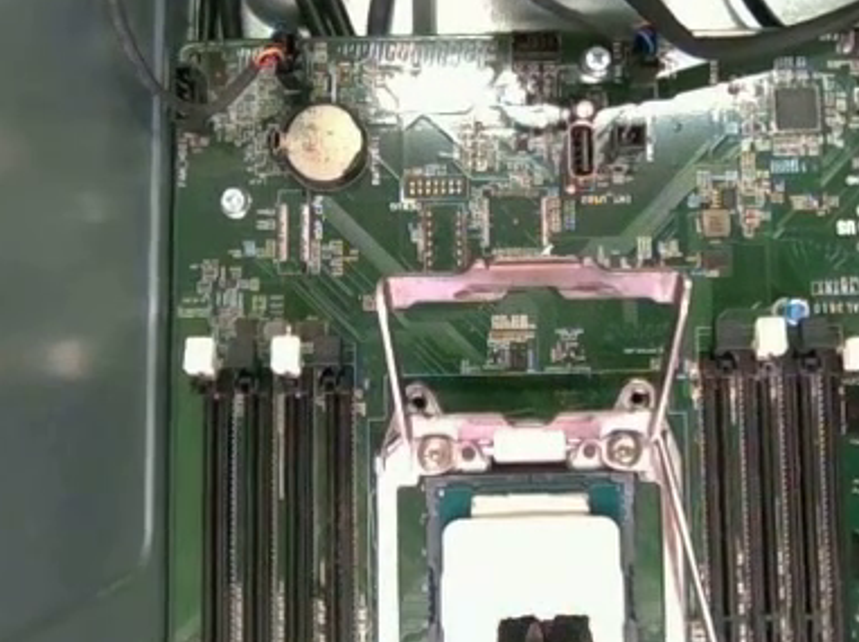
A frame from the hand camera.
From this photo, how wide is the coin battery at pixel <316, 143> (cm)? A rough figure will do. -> I'd estimate 2 centimetres.
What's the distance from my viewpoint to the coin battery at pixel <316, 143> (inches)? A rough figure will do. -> 9 inches from the camera.
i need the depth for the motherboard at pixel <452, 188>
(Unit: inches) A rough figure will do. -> The camera is 9 inches from the motherboard at pixel <452, 188>.
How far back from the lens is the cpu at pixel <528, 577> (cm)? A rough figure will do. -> Roughly 21 centimetres from the viewpoint.
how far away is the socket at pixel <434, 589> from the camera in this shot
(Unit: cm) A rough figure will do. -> Close to 22 centimetres.
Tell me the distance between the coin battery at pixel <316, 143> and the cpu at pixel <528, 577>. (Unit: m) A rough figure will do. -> Close to 0.12 metres.
